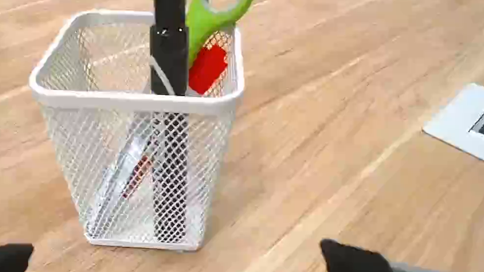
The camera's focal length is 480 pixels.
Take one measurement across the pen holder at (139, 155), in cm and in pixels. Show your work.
Real span ≈ 13.6 cm
Opposite edges: (124, 245), (142, 12)
Span in pixels = √((142 − 124)² + (245 − 12)²) = 234 px
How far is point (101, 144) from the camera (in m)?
0.218
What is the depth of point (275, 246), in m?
0.274
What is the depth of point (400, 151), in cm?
35.1
